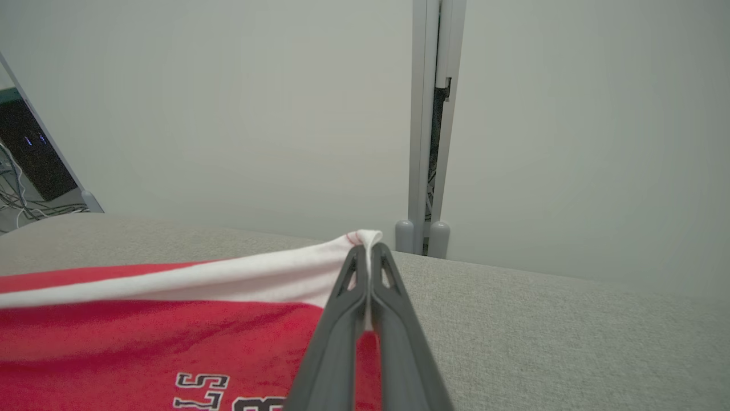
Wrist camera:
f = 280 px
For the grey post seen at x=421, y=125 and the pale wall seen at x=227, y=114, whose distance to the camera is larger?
Of the grey post seen at x=421, y=125 and the pale wall seen at x=227, y=114, the camera is farther from the pale wall.
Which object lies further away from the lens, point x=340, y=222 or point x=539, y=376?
When point x=340, y=222 and point x=539, y=376 are compared by camera distance, the farther is point x=340, y=222.
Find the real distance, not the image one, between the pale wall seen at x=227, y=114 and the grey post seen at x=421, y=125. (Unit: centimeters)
The distance separating the pale wall seen at x=227, y=114 and the grey post seen at x=421, y=125 is roughly 37.8 cm.
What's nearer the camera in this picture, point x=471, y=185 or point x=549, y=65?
The nearer to the camera, of point x=471, y=185 and point x=549, y=65, is point x=549, y=65.
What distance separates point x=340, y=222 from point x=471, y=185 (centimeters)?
The Euclidean distance from point x=340, y=222 to point x=471, y=185 measures 28.3 cm.
